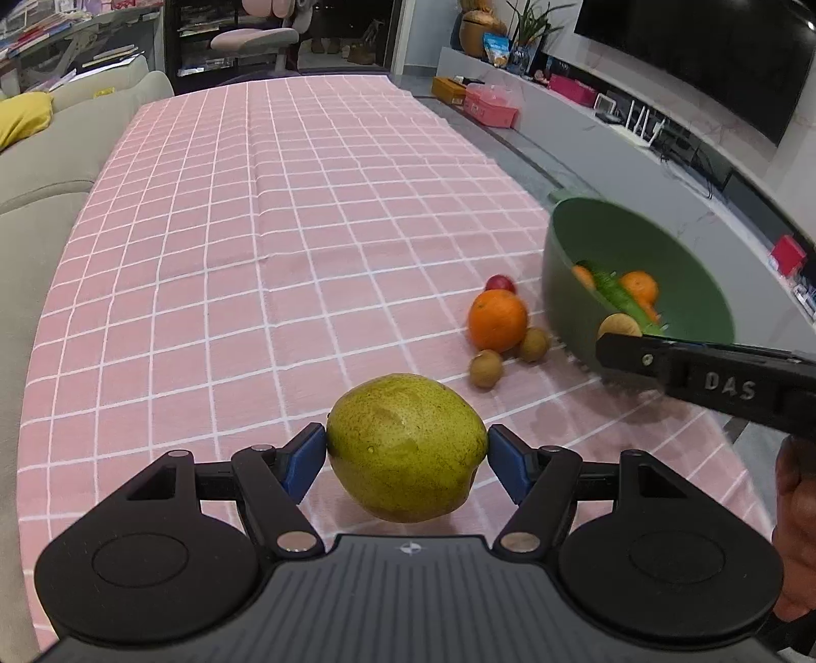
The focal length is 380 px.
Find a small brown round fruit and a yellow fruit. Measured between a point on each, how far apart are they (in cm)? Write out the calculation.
Small brown round fruit: at (485, 366), depth ≈ 25.5 cm
Yellow fruit: at (618, 323), depth ≈ 18.6 cm
Offset across the image ≈ 6.9 cm
Depth offset = 25.5 − 18.6 = 6.9 cm
Straight-line distance = √(offset across the image² + depth offset²) = √(6.9² + 6.9²) = 9.8 cm
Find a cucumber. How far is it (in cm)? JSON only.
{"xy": [607, 286], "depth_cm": 29.0}
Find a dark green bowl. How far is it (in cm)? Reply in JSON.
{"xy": [605, 233], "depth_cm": 34.5}
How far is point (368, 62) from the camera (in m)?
2.64
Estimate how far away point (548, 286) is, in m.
0.28
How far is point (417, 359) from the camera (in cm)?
27.4
